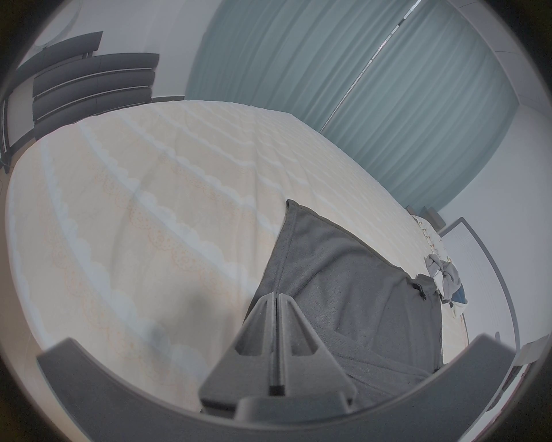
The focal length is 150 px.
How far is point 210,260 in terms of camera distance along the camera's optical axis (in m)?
0.12

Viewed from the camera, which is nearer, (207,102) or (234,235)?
(234,235)

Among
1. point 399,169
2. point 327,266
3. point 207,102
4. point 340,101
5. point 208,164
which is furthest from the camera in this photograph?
point 399,169

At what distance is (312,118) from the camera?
1.19 meters

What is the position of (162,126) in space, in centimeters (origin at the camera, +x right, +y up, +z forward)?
(-20.5, 17.1, 20.2)

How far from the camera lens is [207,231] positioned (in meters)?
0.14

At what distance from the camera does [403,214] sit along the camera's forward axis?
86.3cm

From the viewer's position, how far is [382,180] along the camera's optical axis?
1299 millimetres

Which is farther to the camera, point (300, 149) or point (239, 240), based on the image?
point (300, 149)

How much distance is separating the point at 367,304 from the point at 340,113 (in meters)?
1.48

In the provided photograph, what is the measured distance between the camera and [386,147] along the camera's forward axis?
110.7 cm

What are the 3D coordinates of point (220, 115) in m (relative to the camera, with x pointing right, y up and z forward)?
(-0.154, 0.296, 0.350)

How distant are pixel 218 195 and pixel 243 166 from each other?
0.09m

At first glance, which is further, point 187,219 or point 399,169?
point 399,169

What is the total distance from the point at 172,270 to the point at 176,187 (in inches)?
3.73

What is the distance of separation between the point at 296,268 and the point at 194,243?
10.3 centimetres

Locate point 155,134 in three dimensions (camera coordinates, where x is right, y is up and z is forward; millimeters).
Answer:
(-195, 141, 181)

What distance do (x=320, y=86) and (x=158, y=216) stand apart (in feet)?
5.12

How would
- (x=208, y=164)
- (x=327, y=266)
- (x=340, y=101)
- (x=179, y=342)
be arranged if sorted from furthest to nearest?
(x=340, y=101) > (x=208, y=164) > (x=327, y=266) > (x=179, y=342)

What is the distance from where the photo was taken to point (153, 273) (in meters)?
0.09

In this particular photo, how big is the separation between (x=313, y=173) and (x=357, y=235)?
0.19 m

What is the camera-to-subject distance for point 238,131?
324mm

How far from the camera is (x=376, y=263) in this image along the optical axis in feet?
0.78
